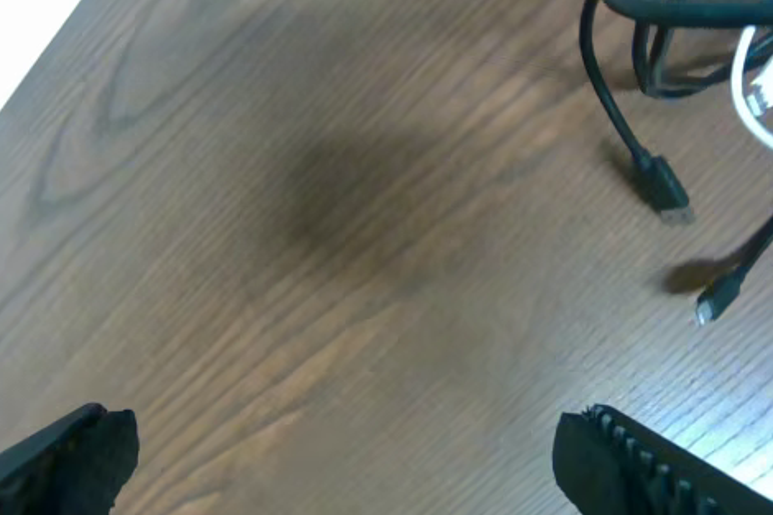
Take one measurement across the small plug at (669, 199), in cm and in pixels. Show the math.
True size ≈ 3.1 cm
Edges: (646, 166), (684, 222)
Apparent size = sqrt((684 - 646)^2 + (222 - 166)^2) = 68 px
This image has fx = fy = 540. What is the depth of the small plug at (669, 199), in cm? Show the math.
Depth = focal length * true size / apparent size = 540 * 3.1 / 68 = 24.6 cm
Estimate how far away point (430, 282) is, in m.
0.287
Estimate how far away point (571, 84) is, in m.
0.274
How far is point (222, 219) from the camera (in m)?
0.340
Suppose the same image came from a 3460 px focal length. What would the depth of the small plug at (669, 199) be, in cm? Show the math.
Depth = focal length * true size / apparent size = 3460 * 3.1 / 68 = 157.7 cm
